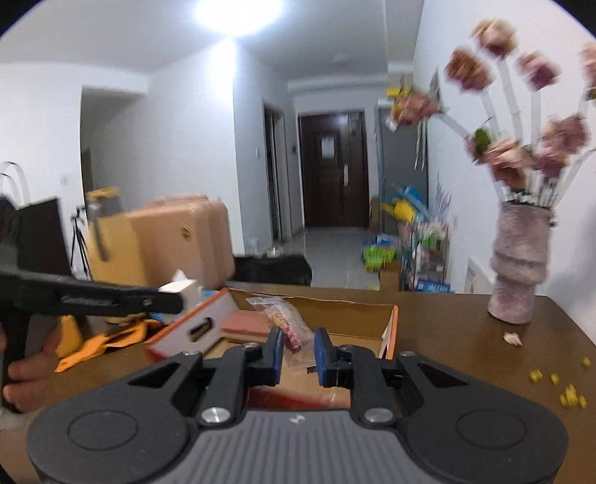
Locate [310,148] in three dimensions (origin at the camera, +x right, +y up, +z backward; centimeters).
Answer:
(20.1, 210.1, -452.3)

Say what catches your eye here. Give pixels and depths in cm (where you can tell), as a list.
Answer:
- box (389, 328)
- packet (287, 322)
- pink sponge (246, 322): 48.1 cm

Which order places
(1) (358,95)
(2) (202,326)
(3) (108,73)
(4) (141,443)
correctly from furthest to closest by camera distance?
(1) (358,95), (3) (108,73), (2) (202,326), (4) (141,443)

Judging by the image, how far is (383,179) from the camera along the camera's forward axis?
2780 millimetres

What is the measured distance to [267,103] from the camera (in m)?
3.31

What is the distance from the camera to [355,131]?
13.821ft

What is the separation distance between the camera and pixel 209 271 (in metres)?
0.63

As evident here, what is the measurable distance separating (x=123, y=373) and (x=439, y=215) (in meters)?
2.37

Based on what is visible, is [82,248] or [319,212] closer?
[82,248]

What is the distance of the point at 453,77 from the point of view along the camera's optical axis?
294 millimetres

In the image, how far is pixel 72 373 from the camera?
360 millimetres

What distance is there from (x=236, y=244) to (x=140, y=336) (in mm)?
2605

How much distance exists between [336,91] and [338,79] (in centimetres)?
30.7

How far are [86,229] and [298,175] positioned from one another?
3485 mm

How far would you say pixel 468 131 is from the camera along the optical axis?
1.19m

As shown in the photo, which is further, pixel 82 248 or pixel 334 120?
pixel 334 120

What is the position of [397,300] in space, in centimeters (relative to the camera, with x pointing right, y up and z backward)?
(22.0, -7.0, -59.3)

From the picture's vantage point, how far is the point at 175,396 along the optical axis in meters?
0.06
